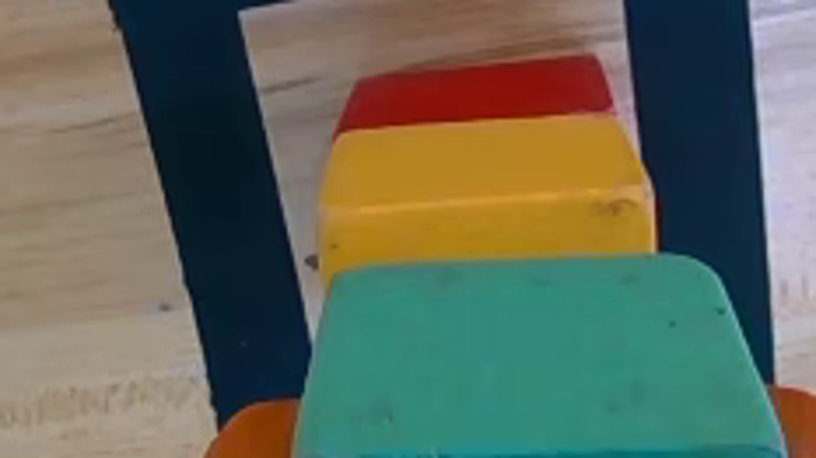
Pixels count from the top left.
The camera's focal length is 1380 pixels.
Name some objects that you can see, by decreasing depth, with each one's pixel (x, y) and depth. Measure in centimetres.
1. red block: [569, 85], 21.2 cm
2. yellow block: [555, 187], 15.2 cm

